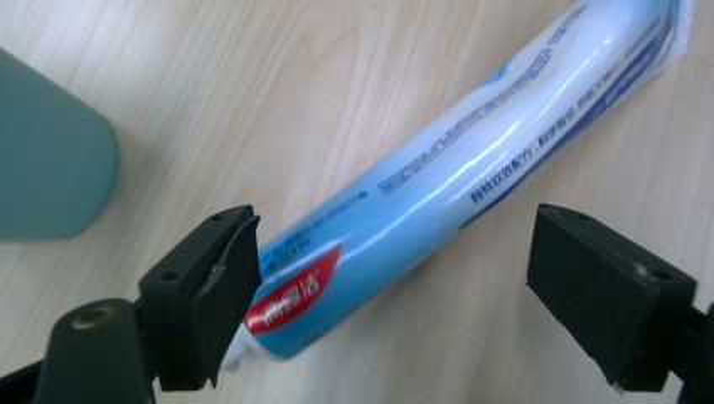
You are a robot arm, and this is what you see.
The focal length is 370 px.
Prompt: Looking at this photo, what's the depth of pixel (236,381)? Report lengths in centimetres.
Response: 14.5 cm.

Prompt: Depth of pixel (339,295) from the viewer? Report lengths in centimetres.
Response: 10.8 cm.

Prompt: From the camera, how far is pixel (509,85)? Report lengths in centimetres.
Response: 11.6 cm.

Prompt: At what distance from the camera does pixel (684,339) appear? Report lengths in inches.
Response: 2.4 in.

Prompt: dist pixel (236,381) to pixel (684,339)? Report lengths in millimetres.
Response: 141 mm.

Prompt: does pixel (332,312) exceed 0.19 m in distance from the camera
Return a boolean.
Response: False

